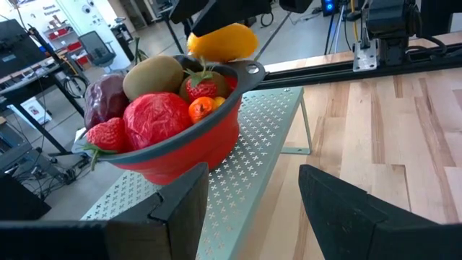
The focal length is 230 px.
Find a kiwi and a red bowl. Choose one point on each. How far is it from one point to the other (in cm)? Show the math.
Kiwi: at (154, 76), depth ≈ 25.1 cm
Red bowl: at (204, 143), depth ≈ 23.1 cm
Difference across the image ≈ 9.0 cm
Depth difference = 25.1 - 23.1 = 2.0 cm
Total distance = √(difference across the image² + depth difference²) = √(9.0² + 2.0²) = 9.2 cm
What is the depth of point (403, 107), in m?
0.43
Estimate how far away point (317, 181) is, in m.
0.09
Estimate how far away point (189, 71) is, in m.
0.27
